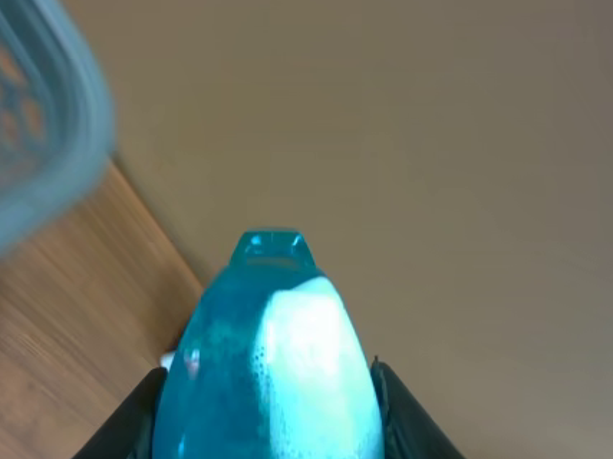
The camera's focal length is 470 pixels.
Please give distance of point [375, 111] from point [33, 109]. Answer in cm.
Just about 33.9 centimeters.
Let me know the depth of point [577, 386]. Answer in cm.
That's 66.0 centimeters.
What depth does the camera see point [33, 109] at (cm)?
About 27.2 centimeters.
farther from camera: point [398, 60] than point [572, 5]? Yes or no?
yes
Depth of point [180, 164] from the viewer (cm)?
62.4 centimeters, roughly.
